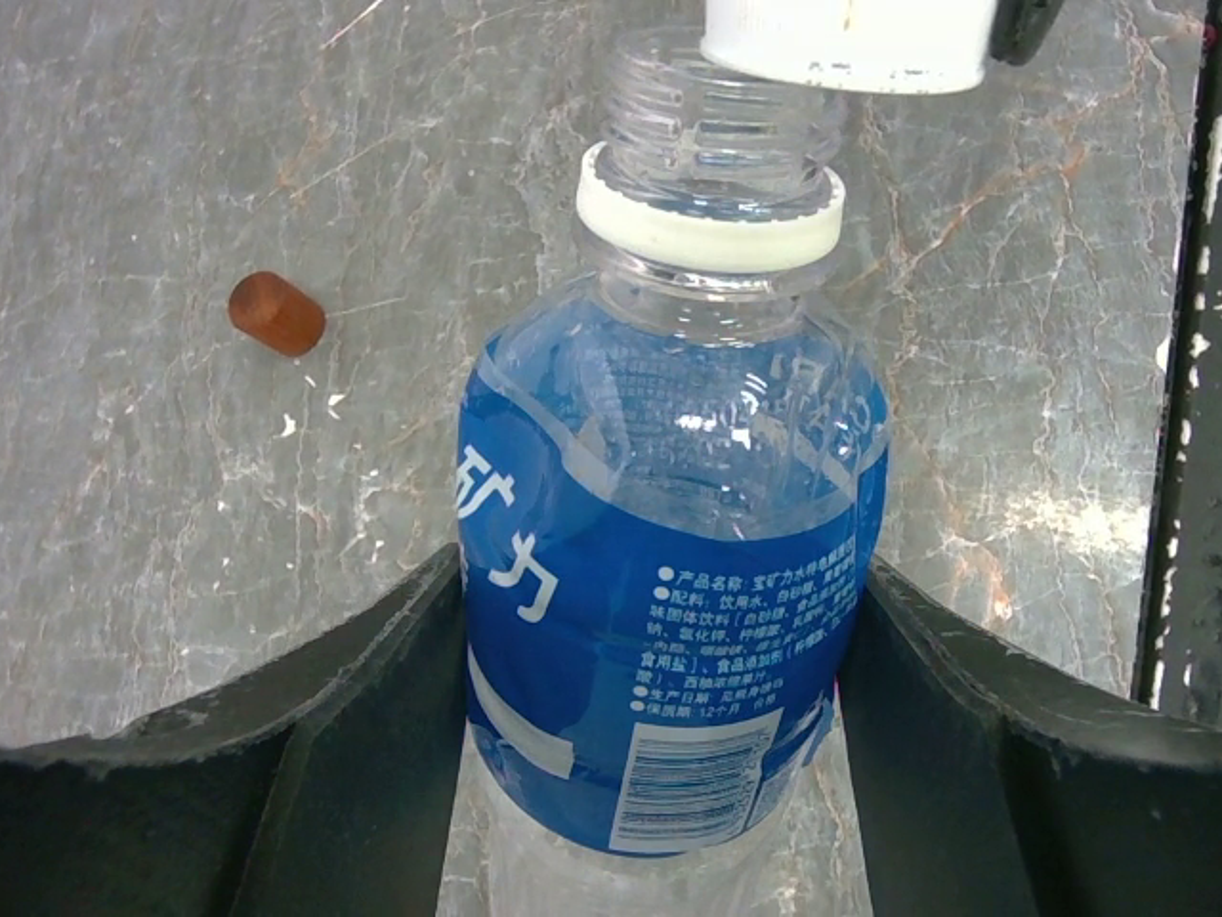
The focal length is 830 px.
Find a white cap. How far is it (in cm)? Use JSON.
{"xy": [862, 46], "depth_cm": 7.4}
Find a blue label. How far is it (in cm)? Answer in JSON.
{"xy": [659, 635], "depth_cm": 10.1}
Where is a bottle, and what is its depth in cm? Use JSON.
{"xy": [671, 449], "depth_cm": 9.5}
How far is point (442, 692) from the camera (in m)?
0.12
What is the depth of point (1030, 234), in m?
0.32
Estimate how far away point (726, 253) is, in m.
0.09
